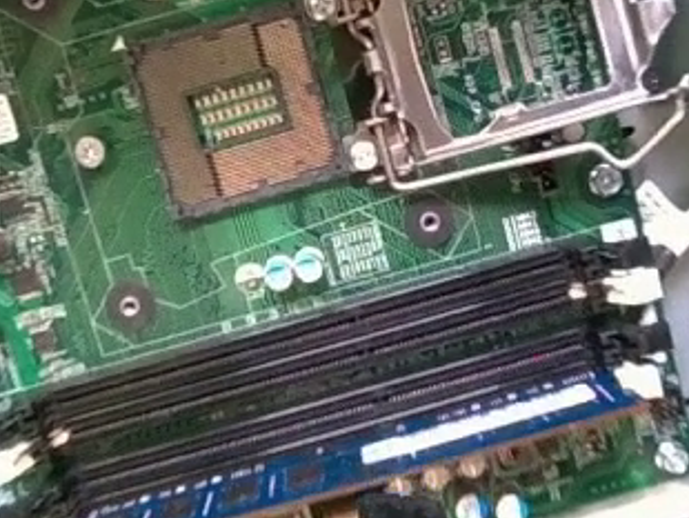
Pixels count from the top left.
The spot at pixel [461, 343] has a depth from the camera of 211 millimeters.
Relative to the camera, the spot at pixel [525, 427] sits at a depth of 194 millimeters.
The spot at pixel [516, 45] has a depth from the camera of 207 millimeters.
The camera is separated from the spot at pixel [596, 394] by 200 millimeters.
The direct distance between the spot at pixel [207, 247] and the spot at pixel [525, 427] works out to 85 millimeters.
From the viewpoint of this photo, the spot at pixel [207, 247] is 211 millimeters away.
The spot at pixel [63, 339] sits 213 millimeters from the camera.
Relative to the camera, the spot at pixel [25, 394] sits at a depth of 215 millimeters.
